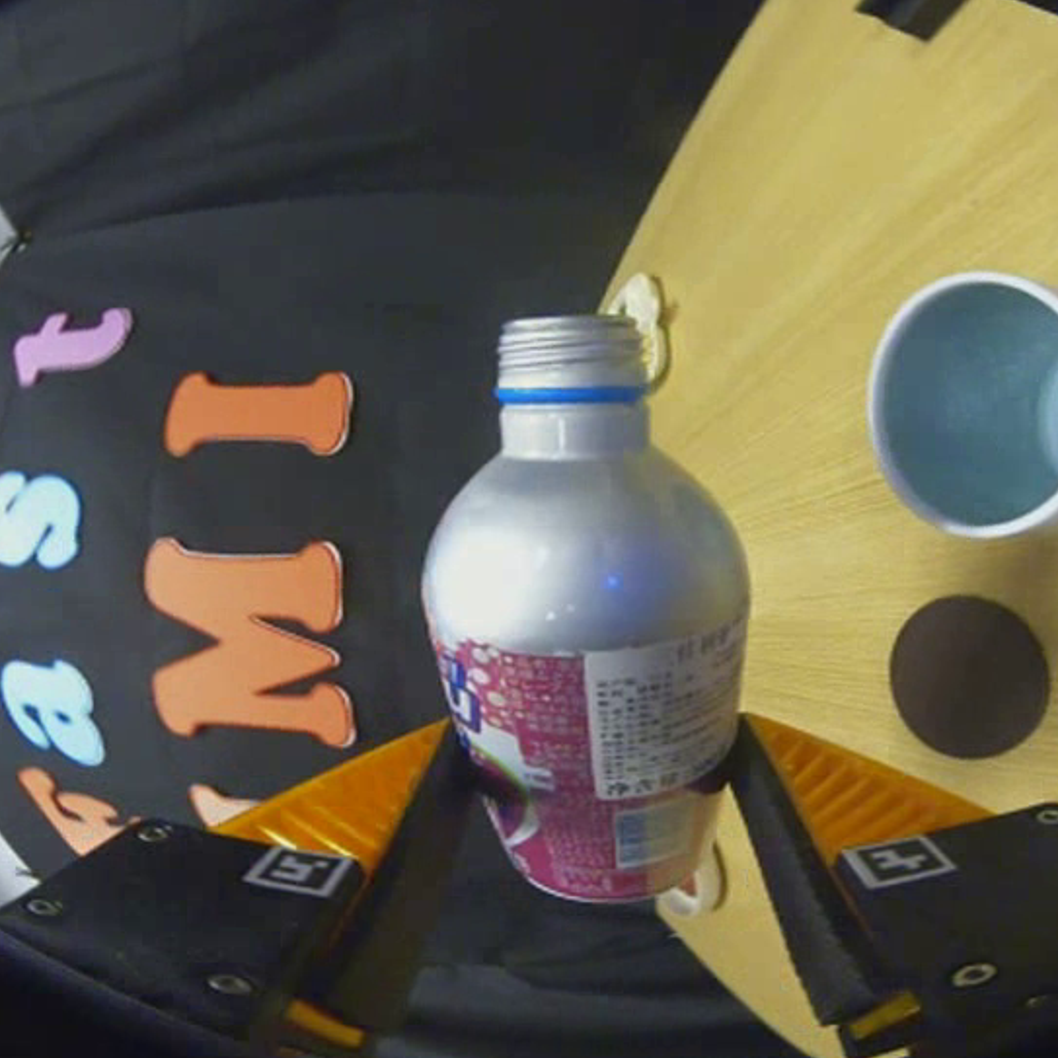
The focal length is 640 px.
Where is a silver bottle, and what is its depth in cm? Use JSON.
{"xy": [583, 564], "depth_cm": 9.7}
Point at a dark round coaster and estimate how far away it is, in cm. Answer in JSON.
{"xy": [963, 651], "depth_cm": 17.6}
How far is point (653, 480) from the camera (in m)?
0.106
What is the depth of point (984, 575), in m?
0.168
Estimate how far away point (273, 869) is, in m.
0.068
